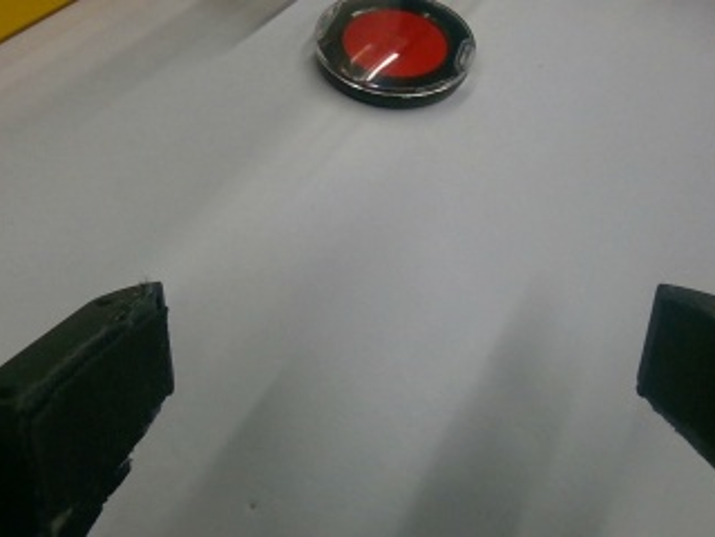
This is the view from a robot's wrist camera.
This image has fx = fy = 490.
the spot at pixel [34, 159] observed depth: 15.8cm
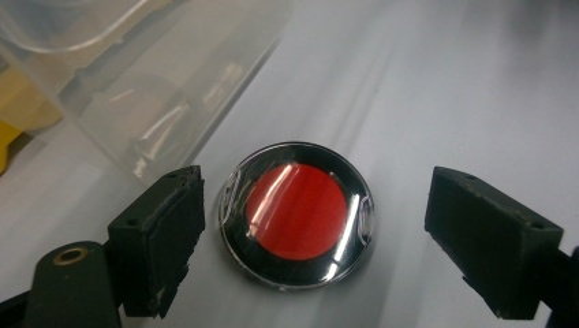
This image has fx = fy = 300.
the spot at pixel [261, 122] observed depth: 15.5cm
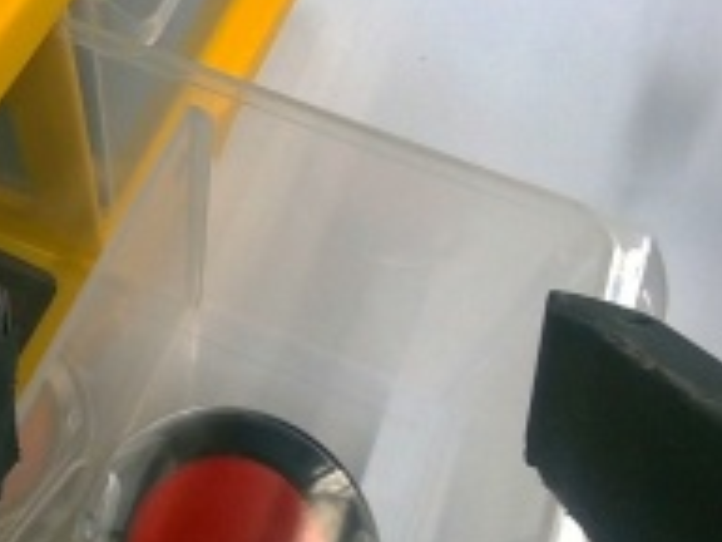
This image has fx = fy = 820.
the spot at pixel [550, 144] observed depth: 28.6cm
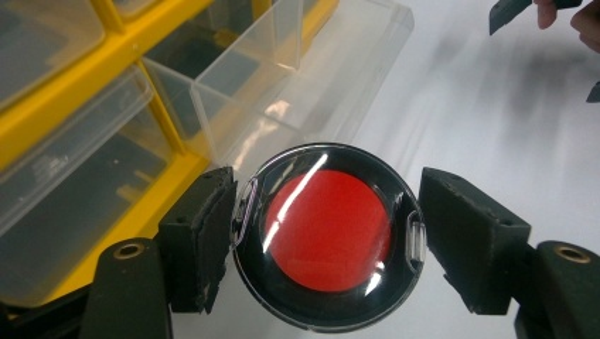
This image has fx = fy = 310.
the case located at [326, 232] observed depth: 8.4cm
